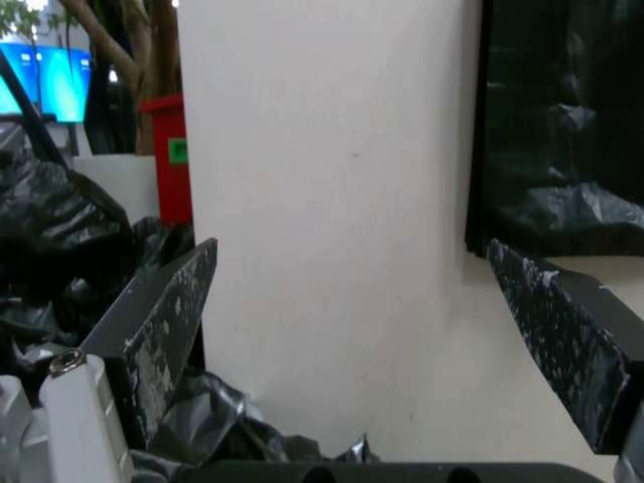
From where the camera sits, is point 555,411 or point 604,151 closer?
point 604,151

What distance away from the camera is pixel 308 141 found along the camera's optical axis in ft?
1.636

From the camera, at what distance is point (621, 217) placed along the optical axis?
39.2 centimetres

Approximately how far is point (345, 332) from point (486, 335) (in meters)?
0.214

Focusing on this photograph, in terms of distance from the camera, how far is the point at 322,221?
1.682ft

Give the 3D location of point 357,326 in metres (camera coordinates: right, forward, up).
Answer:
(0.058, 0.530, -0.101)

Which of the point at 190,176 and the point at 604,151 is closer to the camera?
the point at 604,151

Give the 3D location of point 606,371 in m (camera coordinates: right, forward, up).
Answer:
(0.065, 0.074, -0.022)

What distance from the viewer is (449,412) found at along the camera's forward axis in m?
0.527

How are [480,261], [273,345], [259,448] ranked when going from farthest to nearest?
[273,345], [480,261], [259,448]

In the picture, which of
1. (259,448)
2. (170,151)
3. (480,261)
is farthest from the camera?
(170,151)

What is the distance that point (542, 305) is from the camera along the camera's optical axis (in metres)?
0.095

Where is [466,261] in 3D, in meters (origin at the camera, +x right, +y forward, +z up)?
(0.213, 0.483, -0.020)

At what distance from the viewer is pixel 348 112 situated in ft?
1.576

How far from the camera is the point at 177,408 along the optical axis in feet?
1.430

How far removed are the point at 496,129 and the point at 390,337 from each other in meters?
0.271

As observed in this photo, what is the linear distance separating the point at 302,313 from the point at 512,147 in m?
0.348

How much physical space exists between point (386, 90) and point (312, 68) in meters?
0.110

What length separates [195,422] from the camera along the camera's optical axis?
429 mm

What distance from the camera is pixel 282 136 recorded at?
50.5 centimetres

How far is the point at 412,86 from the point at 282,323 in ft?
1.121

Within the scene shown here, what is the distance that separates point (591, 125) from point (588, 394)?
419 millimetres
